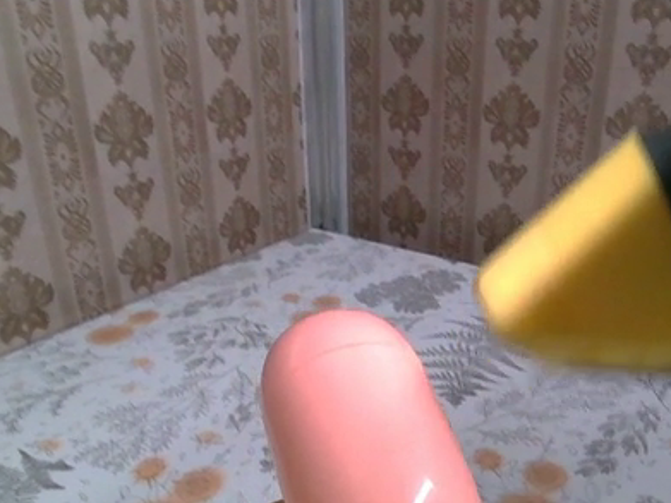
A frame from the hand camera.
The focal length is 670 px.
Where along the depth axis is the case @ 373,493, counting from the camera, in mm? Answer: Looks like 63 millimetres.
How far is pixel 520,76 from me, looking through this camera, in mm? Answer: Pixel 520,76 sits about 726 millimetres away.
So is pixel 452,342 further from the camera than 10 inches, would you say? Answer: yes
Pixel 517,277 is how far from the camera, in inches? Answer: That's 5.3 inches.
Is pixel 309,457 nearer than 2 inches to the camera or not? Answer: no
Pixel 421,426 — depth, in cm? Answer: 7.0 centimetres from the camera.
